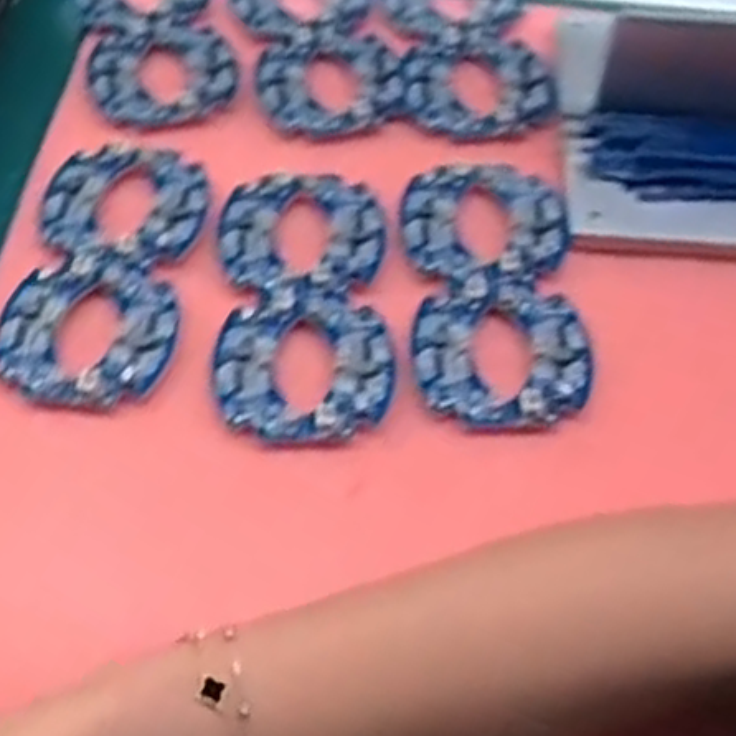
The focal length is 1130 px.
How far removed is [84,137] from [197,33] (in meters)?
0.078

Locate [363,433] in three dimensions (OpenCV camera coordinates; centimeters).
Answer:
(-0.2, 2.3, 40.0)

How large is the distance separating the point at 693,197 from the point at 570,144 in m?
0.055

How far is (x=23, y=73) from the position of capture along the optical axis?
1.744ft

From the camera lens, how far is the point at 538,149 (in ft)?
1.568

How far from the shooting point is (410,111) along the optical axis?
49.3 cm

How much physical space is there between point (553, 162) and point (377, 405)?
0.143 metres

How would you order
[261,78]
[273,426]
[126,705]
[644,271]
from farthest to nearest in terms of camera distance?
[261,78] > [644,271] > [273,426] > [126,705]

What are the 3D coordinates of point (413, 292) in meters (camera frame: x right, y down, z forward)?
(0.017, -0.029, 0.437)

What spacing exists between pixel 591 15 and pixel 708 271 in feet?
0.483

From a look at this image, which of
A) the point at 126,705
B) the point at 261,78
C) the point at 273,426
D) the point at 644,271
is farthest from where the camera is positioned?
the point at 261,78

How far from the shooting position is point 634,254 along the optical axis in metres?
0.452

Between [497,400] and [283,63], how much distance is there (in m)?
0.195

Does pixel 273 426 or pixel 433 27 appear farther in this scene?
pixel 433 27

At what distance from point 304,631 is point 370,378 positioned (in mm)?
139

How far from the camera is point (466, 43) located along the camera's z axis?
0.511 metres

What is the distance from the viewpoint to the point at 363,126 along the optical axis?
1.583ft

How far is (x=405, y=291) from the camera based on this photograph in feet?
1.434

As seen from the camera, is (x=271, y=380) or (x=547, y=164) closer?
(x=271, y=380)

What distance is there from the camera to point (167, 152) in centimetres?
47.4

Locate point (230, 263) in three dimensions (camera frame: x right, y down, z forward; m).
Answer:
(-0.054, -0.041, 0.444)

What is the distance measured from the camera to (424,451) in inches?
15.84

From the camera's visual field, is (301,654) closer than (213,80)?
Yes
